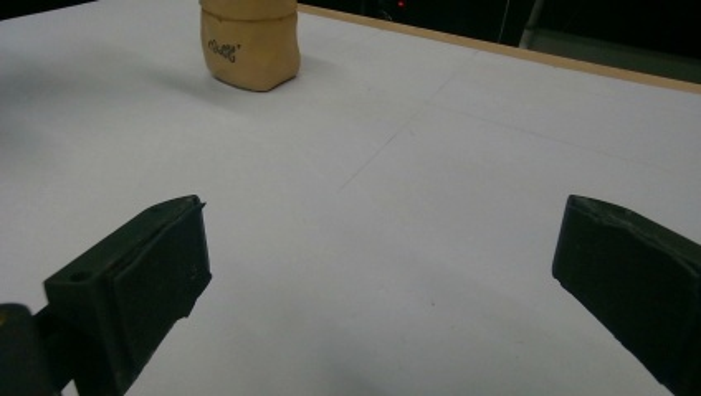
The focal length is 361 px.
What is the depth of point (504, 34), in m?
1.522
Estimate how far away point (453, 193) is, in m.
0.213
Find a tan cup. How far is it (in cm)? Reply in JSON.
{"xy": [247, 45], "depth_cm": 27.8}
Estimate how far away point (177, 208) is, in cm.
7.9
